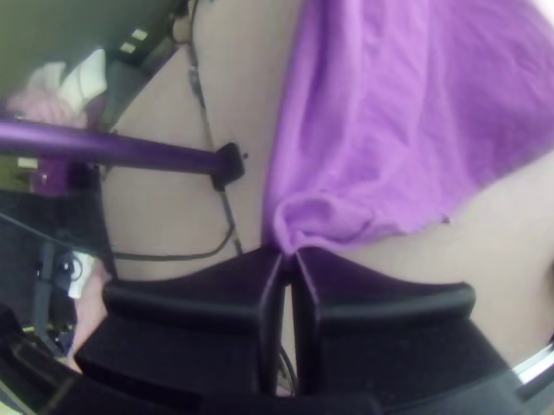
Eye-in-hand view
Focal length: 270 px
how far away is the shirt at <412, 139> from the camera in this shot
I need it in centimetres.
From the viewpoint of this photo, the shirt at <412, 139> is 18.9 centimetres away.
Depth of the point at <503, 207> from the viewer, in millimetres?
The distance between the lens and the point at <503, 207> is 170 millimetres.
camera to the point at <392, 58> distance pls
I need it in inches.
Looking through the camera, the point at <392, 58> is about 7.1 inches away.
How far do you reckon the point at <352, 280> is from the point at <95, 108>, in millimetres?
The point at <95, 108> lies at a distance from the point at <352, 280> of about 2149 millimetres.
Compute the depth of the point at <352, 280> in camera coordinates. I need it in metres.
Measured from the camera, the point at <352, 280> is 0.055 metres away.
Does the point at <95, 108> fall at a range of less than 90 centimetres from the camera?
No.
